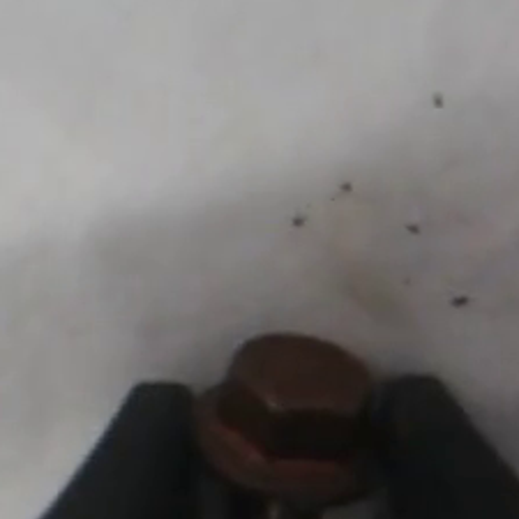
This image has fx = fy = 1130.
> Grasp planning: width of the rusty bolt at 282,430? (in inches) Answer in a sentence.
The true width of the rusty bolt at 282,430 is 0.6 inches.
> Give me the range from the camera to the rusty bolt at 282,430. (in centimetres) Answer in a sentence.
Measured from the camera, the rusty bolt at 282,430 is 10.6 centimetres away.
